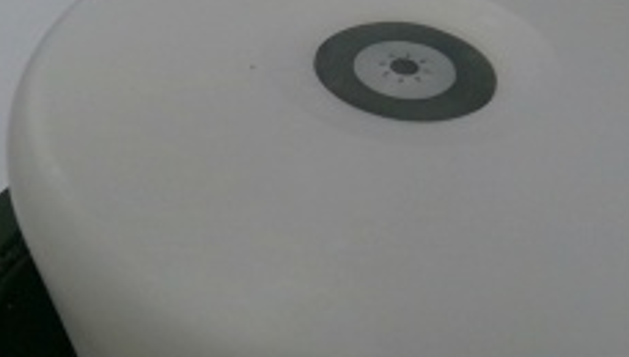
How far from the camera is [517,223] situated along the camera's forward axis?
0.057 m

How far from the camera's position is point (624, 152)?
0.064 m

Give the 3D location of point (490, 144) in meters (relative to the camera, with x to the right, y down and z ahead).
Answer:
(0.019, -0.004, 0.064)

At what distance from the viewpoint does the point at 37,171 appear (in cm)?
6.1

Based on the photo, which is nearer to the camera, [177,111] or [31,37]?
[177,111]

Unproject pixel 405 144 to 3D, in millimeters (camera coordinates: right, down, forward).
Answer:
(10, -4, 63)

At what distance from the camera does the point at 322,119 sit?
66 millimetres

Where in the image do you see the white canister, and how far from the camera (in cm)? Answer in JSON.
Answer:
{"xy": [424, 221], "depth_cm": 5.7}

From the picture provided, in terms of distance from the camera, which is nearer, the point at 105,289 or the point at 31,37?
the point at 105,289

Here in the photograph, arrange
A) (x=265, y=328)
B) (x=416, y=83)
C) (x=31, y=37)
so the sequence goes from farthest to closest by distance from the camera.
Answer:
(x=31, y=37) > (x=416, y=83) > (x=265, y=328)

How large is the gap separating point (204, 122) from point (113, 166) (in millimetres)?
11

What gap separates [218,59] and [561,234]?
0.043 metres

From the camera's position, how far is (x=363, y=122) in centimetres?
6.6

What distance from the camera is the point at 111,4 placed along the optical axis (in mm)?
80

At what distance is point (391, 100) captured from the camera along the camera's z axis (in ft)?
0.225

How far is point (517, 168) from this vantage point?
0.202 ft

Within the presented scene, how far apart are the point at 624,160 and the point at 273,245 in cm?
3.8

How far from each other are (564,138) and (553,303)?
21 millimetres
